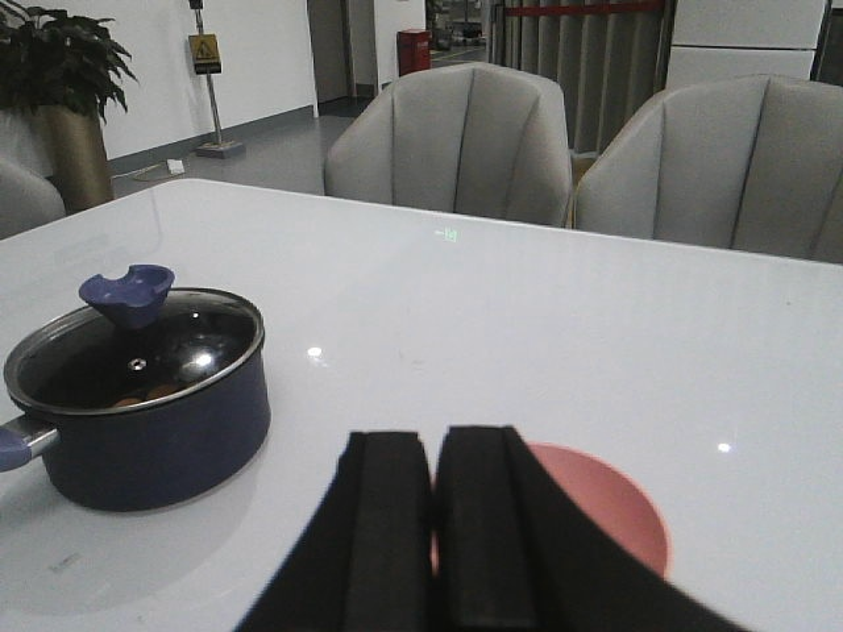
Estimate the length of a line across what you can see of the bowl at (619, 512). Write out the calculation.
Actual span ~ 9.3 cm
Edge pixels: (551, 444), (670, 553)
Span in pixels = sqrt((670 - 551)**2 + (553 - 444)**2) = 161 px
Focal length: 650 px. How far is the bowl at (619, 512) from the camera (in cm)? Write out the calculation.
Distance = focal length * actual span / span in pixels = 650 * 9.3 / 161 = 37.5 cm
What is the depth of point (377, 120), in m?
1.257
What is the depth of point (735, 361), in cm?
59.5
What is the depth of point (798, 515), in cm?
42.8
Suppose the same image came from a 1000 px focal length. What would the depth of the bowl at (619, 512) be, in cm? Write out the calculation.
Distance = focal length * actual span / span in pixels = 1000 * 9.3 / 161 = 57.8 cm
